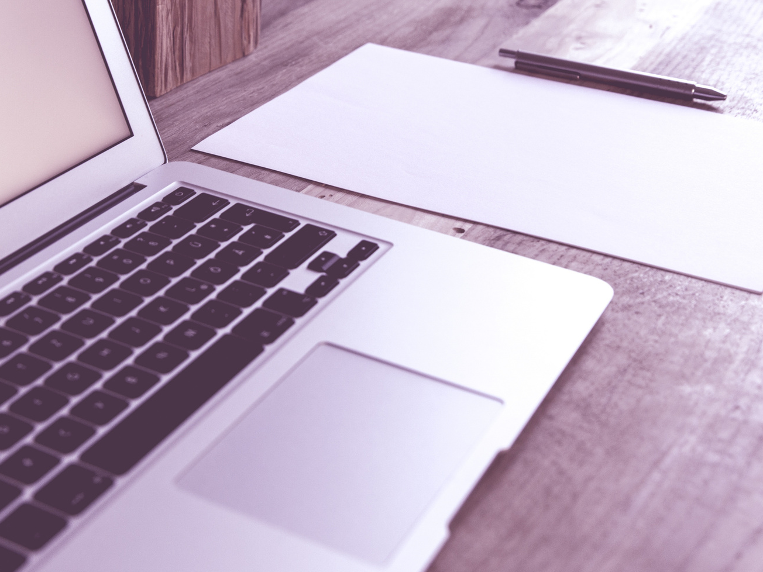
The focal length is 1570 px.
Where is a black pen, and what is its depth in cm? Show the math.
Position in the image: (609, 76)
Edge pixels: (499, 54), (725, 97)
Size in pixels = sqrt((725 - 499)^2 + (97 - 54)^2) = 230 px
Physical size ≈ 11.9 cm
Distance = focal length * physical size / size in pixels = 1570 * 11.9 / 230 = 81.2 cm
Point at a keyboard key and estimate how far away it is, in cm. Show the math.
Position in the image: (169, 407)
Edge pixels: (47, 502), (253, 343)
Size in pixels = sqrt((253 - 47)^2 + (502 - 343)^2) = 260 px
Physical size ≈ 8.9 cm
Distance = focal length * physical size / size in pixels = 1570 * 8.9 / 260 = 53.7 cm
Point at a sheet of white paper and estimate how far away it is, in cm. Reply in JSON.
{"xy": [545, 158], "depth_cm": 72.6}
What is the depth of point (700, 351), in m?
0.598
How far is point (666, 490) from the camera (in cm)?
53.6
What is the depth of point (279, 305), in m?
0.587
